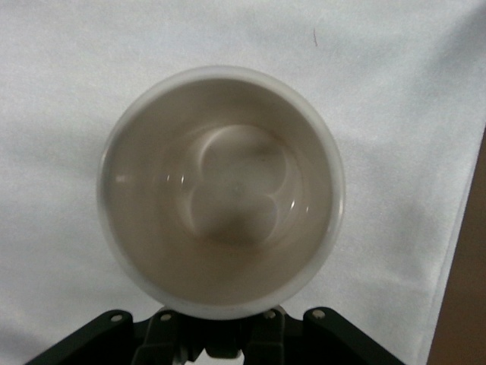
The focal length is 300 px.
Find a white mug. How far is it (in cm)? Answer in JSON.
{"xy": [222, 178], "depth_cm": 19.1}
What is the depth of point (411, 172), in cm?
18.8
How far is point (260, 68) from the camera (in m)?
0.197
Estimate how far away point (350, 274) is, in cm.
19.3
